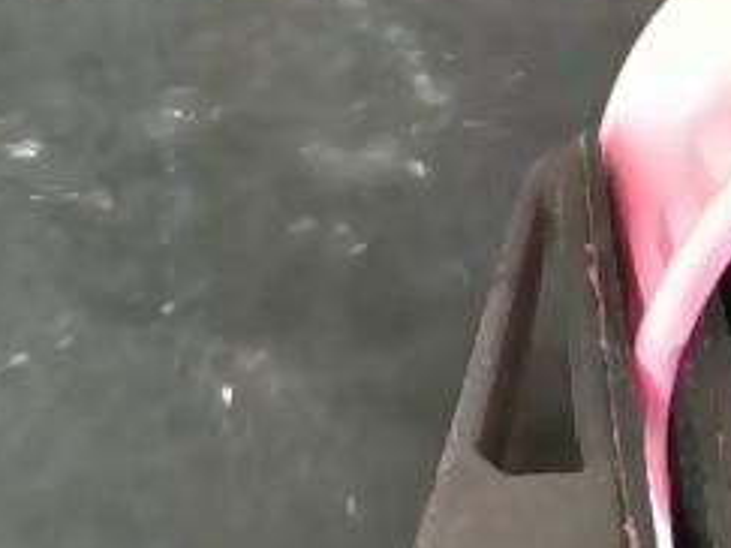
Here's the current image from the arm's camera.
Question: what depth is the surface at (x=428, y=266) at
Answer: About 17.7 cm.

Question: What's the camera depth reading for the surface at (x=380, y=414)?
Answer: Maybe 18.7 cm.

Question: If I drew a straight line from the surface at (x=476, y=155) to the surface at (x=19, y=474), how long would it be?
Answer: approx 10.2 cm

Question: checking depth order, the surface at (x=7, y=492) or the surface at (x=296, y=137) nearer the camera?
Answer: The surface at (x=296, y=137) is closest.

Question: Straight-line distance, the surface at (x=356, y=332) to the surface at (x=428, y=266)?
Answer: 1.8 cm

Question: depth of the surface at (x=19, y=474)
Answer: About 19.4 cm.

